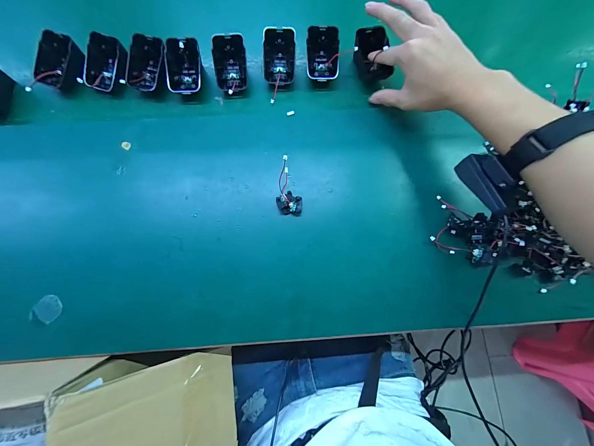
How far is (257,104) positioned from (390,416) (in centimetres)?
47.1

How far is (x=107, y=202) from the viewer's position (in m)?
0.35

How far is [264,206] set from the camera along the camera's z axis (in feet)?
1.08

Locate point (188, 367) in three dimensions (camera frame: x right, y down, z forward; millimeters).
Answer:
(-131, 174, 309)

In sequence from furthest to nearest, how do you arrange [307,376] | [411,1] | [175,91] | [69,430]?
[307,376]
[175,91]
[411,1]
[69,430]

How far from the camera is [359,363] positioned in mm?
400

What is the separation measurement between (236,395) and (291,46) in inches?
20.31

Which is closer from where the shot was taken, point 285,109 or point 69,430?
point 69,430

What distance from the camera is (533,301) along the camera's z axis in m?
0.32

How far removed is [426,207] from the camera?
33.5 cm

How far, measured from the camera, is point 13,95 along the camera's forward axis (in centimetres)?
35.6

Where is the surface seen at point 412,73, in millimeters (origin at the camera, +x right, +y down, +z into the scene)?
(131, -169, 291)

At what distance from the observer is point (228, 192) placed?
334mm

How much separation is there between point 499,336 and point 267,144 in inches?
46.36

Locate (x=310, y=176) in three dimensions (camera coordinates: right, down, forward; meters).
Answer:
(0.017, -0.062, 0.342)

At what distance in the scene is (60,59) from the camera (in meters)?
0.35

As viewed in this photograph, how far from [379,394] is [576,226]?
31.4 cm

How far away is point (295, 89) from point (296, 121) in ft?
0.19

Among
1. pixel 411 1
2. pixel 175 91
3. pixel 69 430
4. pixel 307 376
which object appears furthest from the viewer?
pixel 307 376

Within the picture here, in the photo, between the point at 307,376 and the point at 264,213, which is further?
the point at 307,376

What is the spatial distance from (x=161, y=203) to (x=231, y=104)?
0.556 ft

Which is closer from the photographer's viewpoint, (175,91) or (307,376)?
(175,91)

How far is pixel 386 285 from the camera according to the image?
1.056 feet
